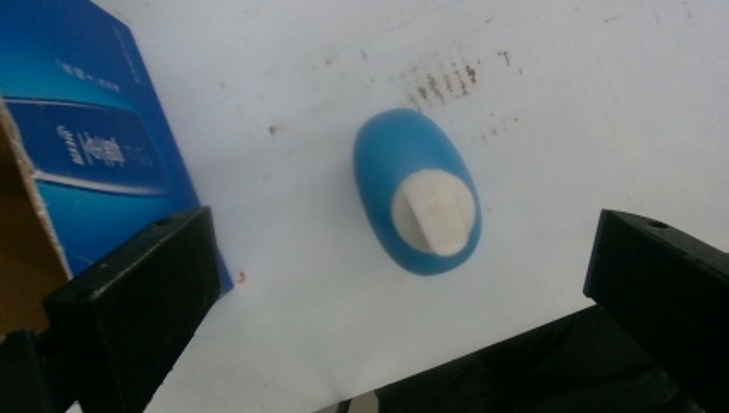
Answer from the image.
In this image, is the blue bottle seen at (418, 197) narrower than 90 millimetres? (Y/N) Y
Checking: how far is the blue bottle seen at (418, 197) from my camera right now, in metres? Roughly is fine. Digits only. 0.14
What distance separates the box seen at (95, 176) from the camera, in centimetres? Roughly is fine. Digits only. 21
